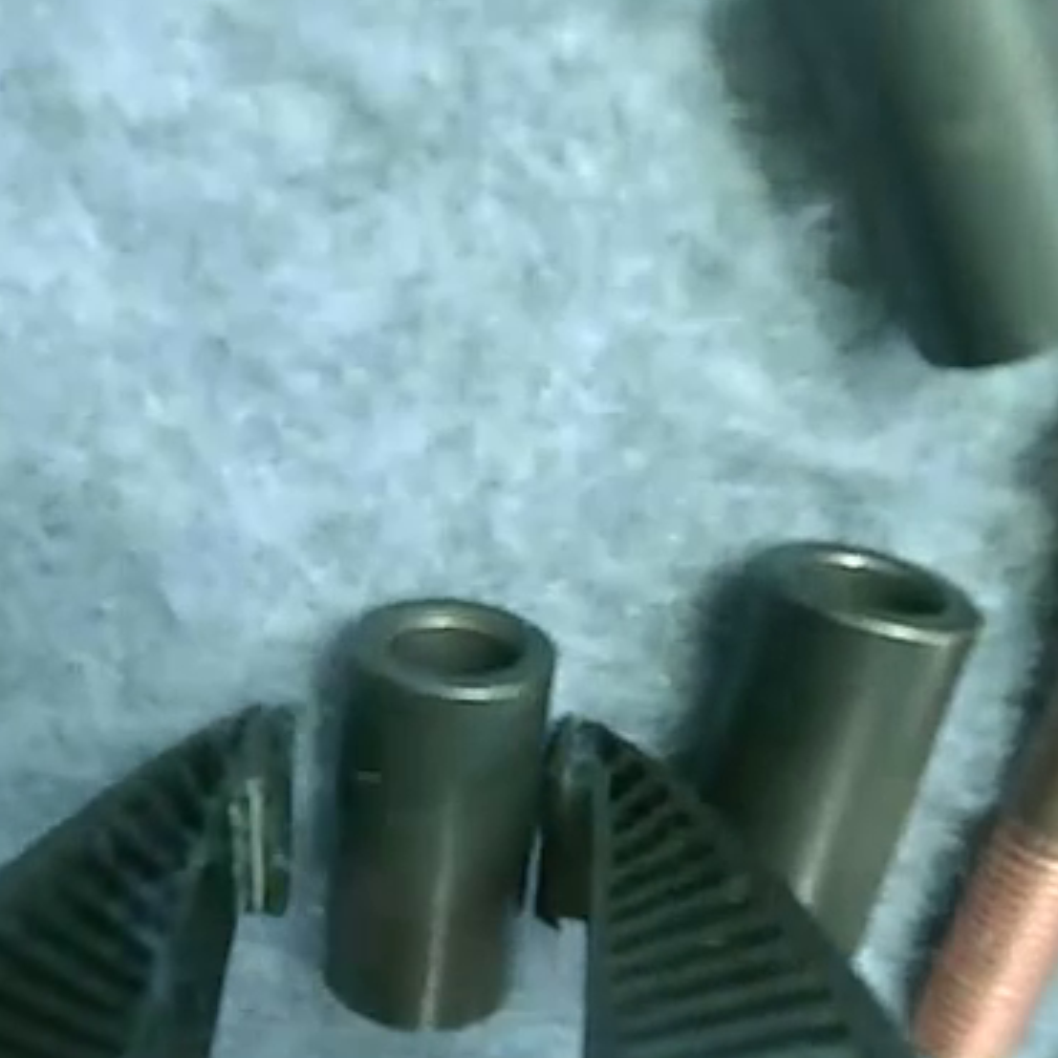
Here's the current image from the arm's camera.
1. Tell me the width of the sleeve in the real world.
About 1.8 centimeters
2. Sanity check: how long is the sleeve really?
About 3.8 centimeters
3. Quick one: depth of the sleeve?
About 10.7 centimeters
